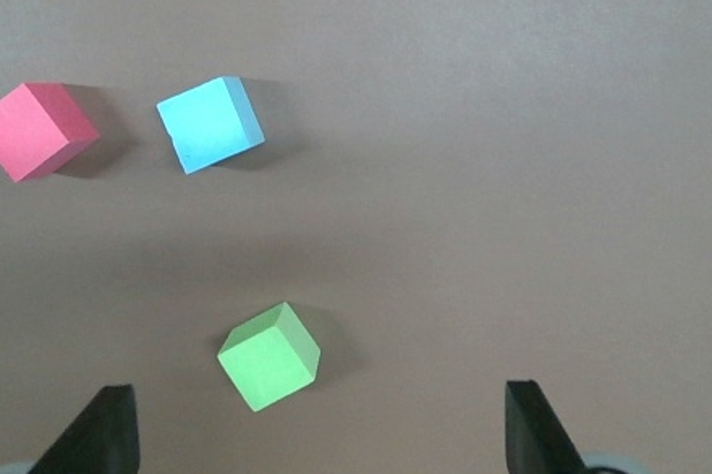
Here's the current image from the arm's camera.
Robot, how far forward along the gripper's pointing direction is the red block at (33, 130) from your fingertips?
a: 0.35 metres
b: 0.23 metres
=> a
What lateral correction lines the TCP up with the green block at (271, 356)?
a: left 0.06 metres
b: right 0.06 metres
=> a
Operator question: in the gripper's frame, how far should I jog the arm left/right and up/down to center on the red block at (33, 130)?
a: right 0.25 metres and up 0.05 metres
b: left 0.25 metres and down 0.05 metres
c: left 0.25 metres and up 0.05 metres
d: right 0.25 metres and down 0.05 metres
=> c
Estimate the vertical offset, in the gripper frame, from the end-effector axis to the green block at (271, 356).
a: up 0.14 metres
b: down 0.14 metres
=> b
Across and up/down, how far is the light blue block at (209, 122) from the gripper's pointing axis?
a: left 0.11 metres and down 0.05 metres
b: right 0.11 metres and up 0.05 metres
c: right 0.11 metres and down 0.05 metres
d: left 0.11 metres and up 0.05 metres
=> d
